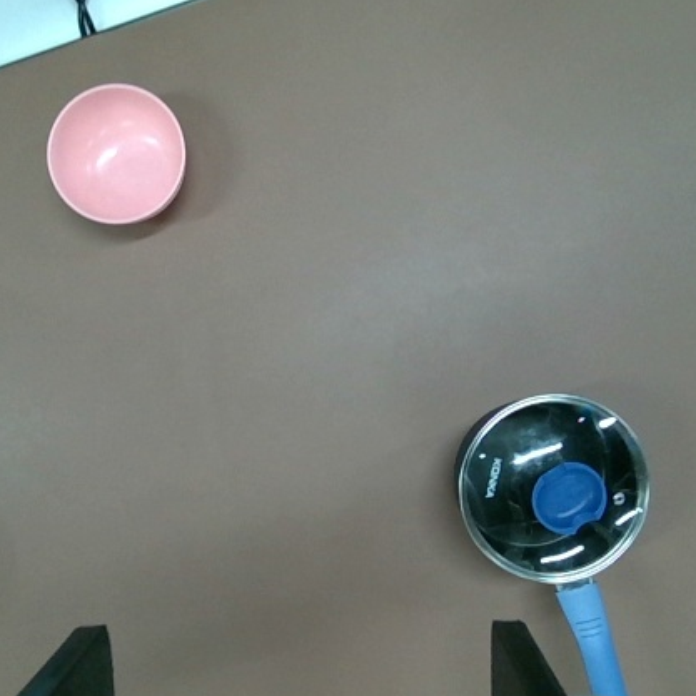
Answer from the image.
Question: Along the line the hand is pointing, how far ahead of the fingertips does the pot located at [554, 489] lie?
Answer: 37.2 cm

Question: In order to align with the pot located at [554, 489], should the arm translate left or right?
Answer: Right

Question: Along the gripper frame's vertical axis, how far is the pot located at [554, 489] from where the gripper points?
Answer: 6.0 cm down

